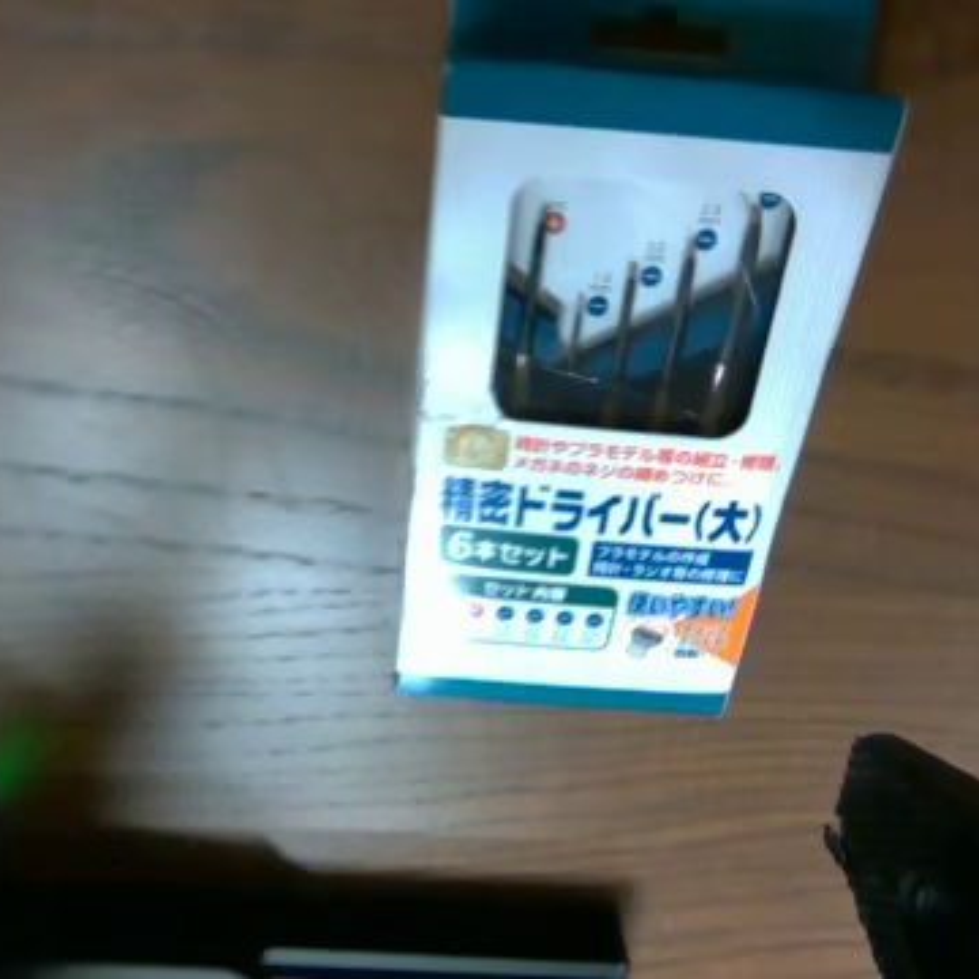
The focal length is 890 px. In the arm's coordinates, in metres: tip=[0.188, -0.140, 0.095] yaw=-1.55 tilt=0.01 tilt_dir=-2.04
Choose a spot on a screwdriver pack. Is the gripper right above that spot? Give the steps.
Screwdriver pack: at (667, 153)
Going straight down, the gripper lands at: (405, 475)
Error right in the picture ≈ 0.043 m
Error up in the picture ≈ 0.060 m
Picture right, in the arm's axes = (cos(yaw), sin(yaw)) = (cos(-1.55), sin(-1.55)) = (0.021, -1.000)
Picture up, in the arm's axes = (-sin(yaw), cos(yaw)) = (1.000, 0.021)
Move = error right × picture right + error up × picture up = 0.043 × (0.021, -1.000) + 0.060 × (1.000, 0.021) = (0.061, -0.042) m
New position = tip + move = (0.188, -0.140) + (0.061, -0.042) = (0.249, -0.182) m
Length of the move = √(0.061² + (-0.042)²) = 0.074 m
Lined up (within 0.02 m)? 0.074 ≥ 0.02, so no
